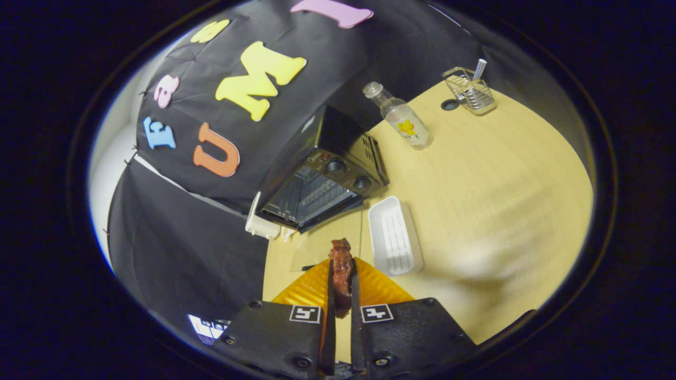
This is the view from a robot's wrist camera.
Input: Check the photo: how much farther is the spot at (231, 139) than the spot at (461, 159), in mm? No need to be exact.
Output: around 369 mm
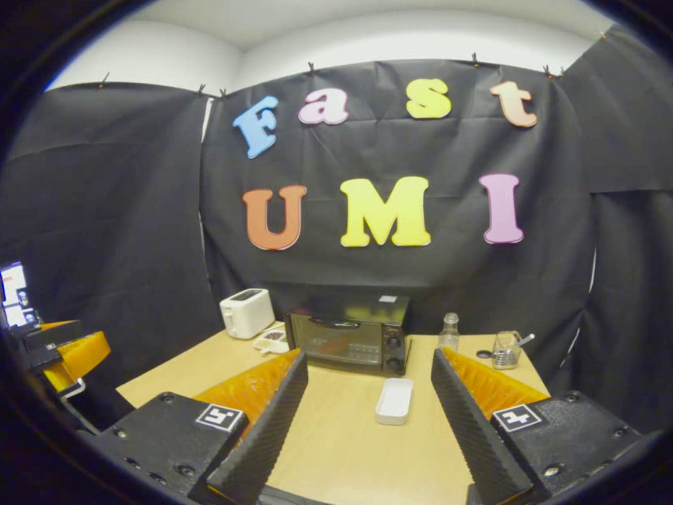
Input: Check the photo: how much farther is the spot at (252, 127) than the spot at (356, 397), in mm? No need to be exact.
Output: around 431 mm
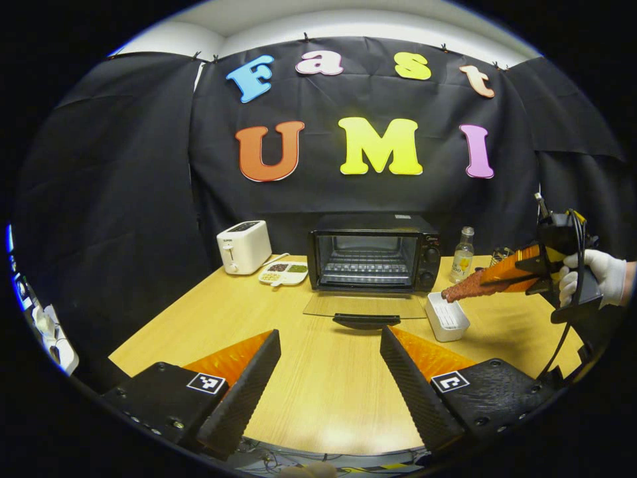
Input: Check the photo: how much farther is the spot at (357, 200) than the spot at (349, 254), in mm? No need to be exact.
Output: around 140 mm
